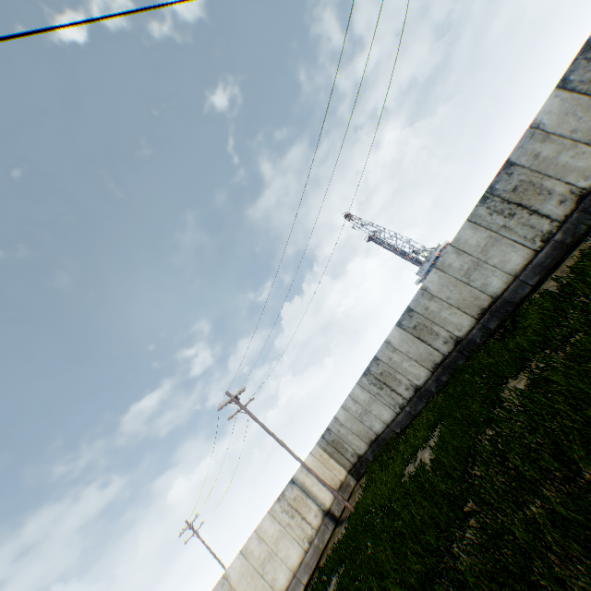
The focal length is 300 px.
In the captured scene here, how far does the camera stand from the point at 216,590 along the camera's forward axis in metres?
14.2

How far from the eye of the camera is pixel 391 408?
17531 millimetres

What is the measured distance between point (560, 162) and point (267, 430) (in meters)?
18.4

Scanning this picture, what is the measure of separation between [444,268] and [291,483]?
53.5 feet

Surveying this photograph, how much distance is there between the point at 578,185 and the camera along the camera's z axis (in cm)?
1053

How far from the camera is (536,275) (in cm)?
1192

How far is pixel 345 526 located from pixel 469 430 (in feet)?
32.0

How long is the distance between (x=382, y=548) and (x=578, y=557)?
684 centimetres

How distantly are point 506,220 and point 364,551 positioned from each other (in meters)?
13.7

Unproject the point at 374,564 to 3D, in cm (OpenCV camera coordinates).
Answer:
(237, 807, 886)

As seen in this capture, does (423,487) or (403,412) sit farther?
(403,412)

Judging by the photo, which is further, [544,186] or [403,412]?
[403,412]

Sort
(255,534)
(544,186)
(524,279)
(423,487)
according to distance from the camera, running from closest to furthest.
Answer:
(423,487)
(544,186)
(524,279)
(255,534)

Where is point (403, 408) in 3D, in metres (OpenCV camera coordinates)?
(6.23, 6.56, 17.12)

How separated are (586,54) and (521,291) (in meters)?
8.13

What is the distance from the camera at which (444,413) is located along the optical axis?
1229 cm

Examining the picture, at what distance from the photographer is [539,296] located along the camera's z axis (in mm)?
9898

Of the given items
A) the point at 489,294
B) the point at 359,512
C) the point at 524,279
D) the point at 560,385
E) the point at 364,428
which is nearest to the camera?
the point at 560,385

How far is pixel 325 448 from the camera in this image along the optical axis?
21656mm

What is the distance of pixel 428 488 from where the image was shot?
874 cm

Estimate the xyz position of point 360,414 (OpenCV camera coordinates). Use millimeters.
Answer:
(4176, 7611, 18953)

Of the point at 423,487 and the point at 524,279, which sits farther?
the point at 524,279

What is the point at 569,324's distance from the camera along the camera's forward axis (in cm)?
730
